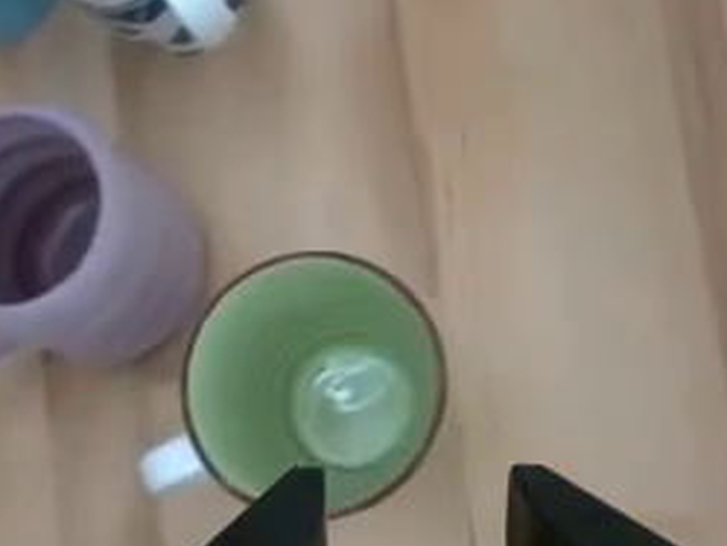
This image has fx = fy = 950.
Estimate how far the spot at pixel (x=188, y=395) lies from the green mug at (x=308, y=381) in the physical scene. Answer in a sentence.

As the crow flies, the green mug at (x=308, y=381) to the spot at pixel (x=188, y=395) is 9.9 centimetres.

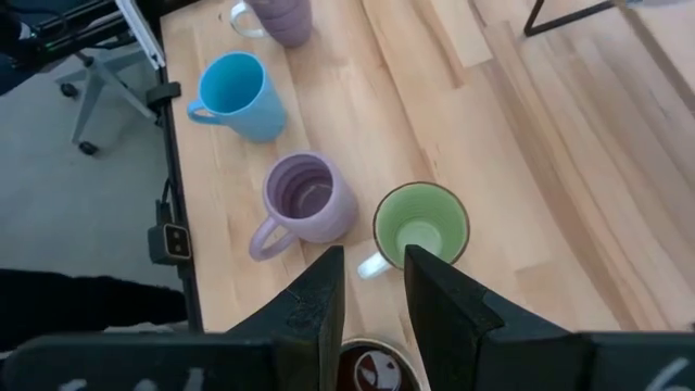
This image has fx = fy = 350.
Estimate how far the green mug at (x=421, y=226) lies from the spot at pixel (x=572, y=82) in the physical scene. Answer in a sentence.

As the crow flies, the spot at pixel (x=572, y=82) to the green mug at (x=421, y=226) is 27.0 centimetres.

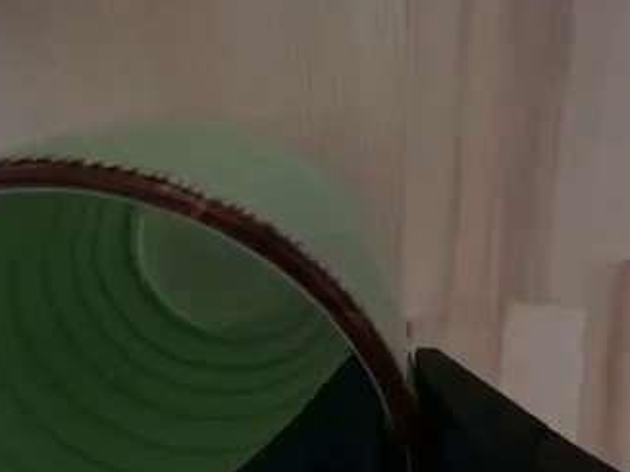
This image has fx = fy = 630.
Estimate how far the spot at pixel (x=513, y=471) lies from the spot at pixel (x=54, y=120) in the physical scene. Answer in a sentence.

As the crow flies, the spot at pixel (x=54, y=120) to the spot at pixel (x=513, y=471) is 17.0 centimetres.

